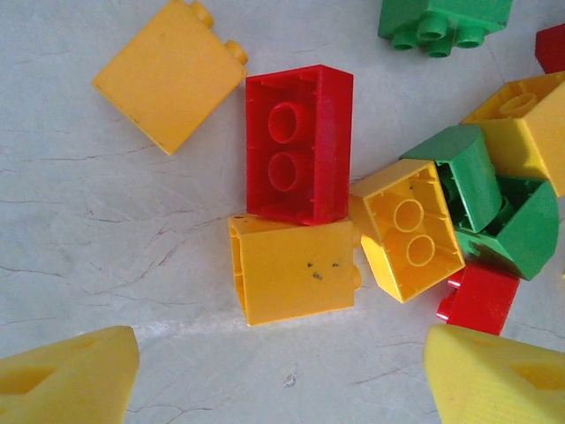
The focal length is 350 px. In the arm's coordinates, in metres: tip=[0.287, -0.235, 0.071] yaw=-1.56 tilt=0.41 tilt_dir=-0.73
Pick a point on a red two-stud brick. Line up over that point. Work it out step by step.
Red two-stud brick: at (298, 108)
Going straight down, the gripper lands at: (261, 310)
Offset right in the image ≈ 0.014 m
Offset up in the image ≈ 0.065 m
Image right, in the arm's axes = (cos(yaw), sin(yaw)) = (cos(-1.56), sin(-1.56)) = (0.011, -1.000)
Image up, in the arm's axes = (-sin(yaw), cos(yaw)) = (1.000, 0.011)
Move = offset right × image right + offset up × image up = 0.014 × (0.011, -1.000) + 0.065 × (1.000, 0.011) = (0.065, -0.013) m
New position = tip + move = (0.287, -0.235) + (0.065, -0.013) = (0.352, -0.248) m
Length of the move = √(0.065² + (-0.013)²) = 0.066 m
Lined up to begin with (within 0.02 m)? 0.066 ≥ 0.02, so no
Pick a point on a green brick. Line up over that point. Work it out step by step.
Green brick: at (434, 26)
Going straight down, the gripper lands at: (261, 310)
Offset right in the image ≈ 0.060 m
Offset up in the image ≈ 0.092 m
Image right, in the arm's axes = (cos(yaw), sin(yaw)) = (cos(-1.56), sin(-1.56)) = (0.011, -1.000)
Image up, in the arm's axes = (-sin(yaw), cos(yaw)) = (1.000, 0.011)
Move = offset right × image right + offset up × image up = 0.060 × (0.011, -1.000) + 0.092 × (1.000, 0.011) = (0.093, -0.059) m
New position = tip + move = (0.287, -0.235) + (0.093, -0.059) = (0.380, -0.294) m
Length of the move = √(0.093² + (-0.059)²) = 0.110 m
Lined up to begin with (within 0.02 m)? 0.110 ≥ 0.02, so no
